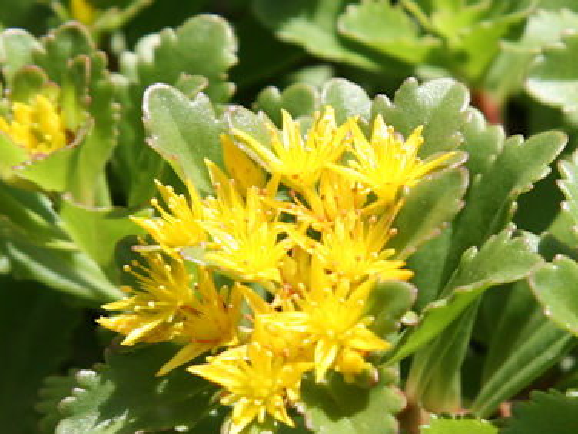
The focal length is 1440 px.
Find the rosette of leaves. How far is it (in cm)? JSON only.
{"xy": [40, 114], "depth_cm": 20.5}
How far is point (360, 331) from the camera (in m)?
0.172
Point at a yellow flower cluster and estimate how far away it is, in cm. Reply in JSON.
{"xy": [274, 260], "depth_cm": 17.5}
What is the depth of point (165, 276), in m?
0.182
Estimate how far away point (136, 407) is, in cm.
18.3
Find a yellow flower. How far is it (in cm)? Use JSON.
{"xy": [176, 310], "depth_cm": 18.1}
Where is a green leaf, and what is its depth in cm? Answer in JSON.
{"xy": [11, 230], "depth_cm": 20.3}
